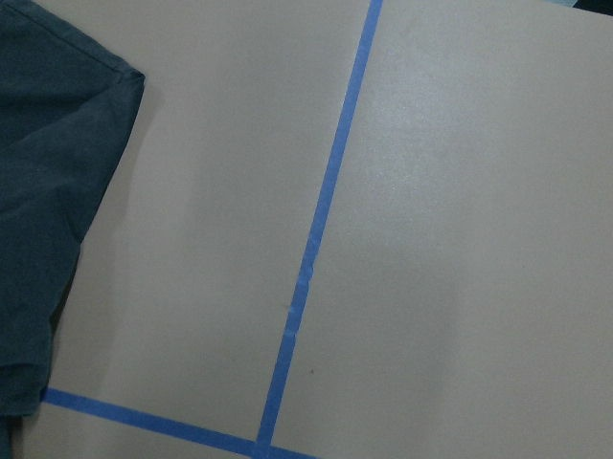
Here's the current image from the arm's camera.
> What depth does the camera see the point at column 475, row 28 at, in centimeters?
Its depth is about 37.3 cm.
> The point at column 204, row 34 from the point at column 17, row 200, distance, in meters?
It comes to 0.193 m.
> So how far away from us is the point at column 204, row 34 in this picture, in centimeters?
36.8 cm from the camera.
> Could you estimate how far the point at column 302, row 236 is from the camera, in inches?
Depth: 12.9 in.
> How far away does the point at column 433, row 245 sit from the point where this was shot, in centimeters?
About 32.8 cm from the camera.
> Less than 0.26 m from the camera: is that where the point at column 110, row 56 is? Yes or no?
No.
